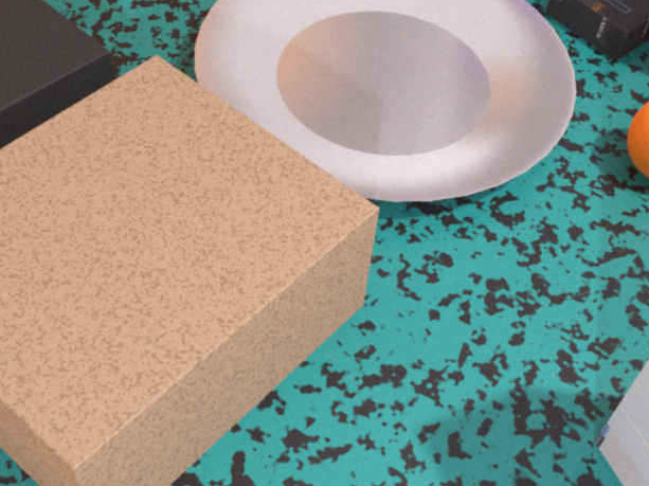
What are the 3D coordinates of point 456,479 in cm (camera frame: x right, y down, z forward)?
(6.9, 12.3, 46.7)

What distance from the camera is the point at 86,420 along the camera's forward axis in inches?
14.93

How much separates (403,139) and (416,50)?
9.5 centimetres

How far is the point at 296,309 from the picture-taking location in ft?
1.494

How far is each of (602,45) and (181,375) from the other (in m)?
0.454

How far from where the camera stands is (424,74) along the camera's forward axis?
0.660 m

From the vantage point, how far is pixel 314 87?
644mm

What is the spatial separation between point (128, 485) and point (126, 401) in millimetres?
54

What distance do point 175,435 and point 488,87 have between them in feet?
1.182

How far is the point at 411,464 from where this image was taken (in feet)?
1.546

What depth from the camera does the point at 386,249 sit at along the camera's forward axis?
56.1 cm

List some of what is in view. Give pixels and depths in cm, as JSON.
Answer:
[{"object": "plate", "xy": [391, 70], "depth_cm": 66.0}, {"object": "box", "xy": [133, 286], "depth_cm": 42.4}]

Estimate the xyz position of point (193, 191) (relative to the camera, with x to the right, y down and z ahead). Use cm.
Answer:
(-6.7, -2.6, 46.3)

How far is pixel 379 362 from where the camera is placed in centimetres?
50.9

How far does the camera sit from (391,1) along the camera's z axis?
2.320ft
